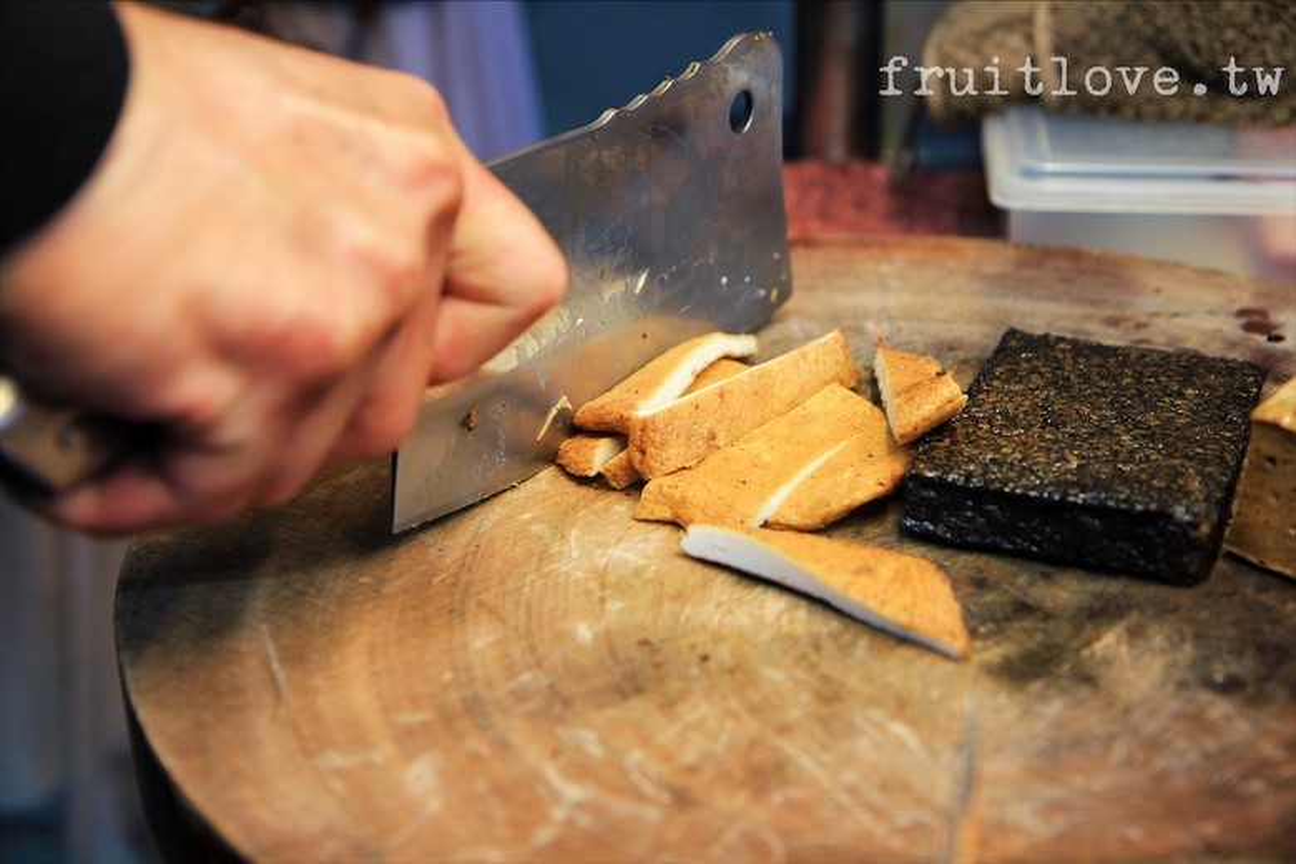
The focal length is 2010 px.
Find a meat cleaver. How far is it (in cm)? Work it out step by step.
Pixel: (627, 263)
Edges: (407, 527), (781, 58)
Span in pixels = sqrt((781 - 407)^2 + (527 - 58)^2) = 600 px
Actual span ≈ 18.5 cm
Distance from the camera = focal length * actual span / span in pixels = 2010 * 18.5 / 600 = 62.0 cm
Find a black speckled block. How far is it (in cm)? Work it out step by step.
Pixel: (1090, 456)
Edges: (908, 476), (1246, 439)
Span in pixels = sqrt((1246 - 908)^2 + (476 - 439)^2) = 340 px
Actual span ≈ 9.6 cm
Distance from the camera = focal length * actual span / span in pixels = 2010 * 9.6 / 340 = 56.8 cm
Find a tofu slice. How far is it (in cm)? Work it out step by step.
Pixel: (844, 579)
Edges: (688, 529), (964, 625)
Span in pixels = sqrt((964 - 688)^2 + (625 - 529)^2) = 292 px
Actual span ≈ 7.9 cm
Distance from the camera = focal length * actual span / span in pixels = 2010 * 7.9 / 292 = 54.4 cm
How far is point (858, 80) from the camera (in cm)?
90.1
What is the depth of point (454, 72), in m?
0.907
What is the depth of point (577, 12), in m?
0.931
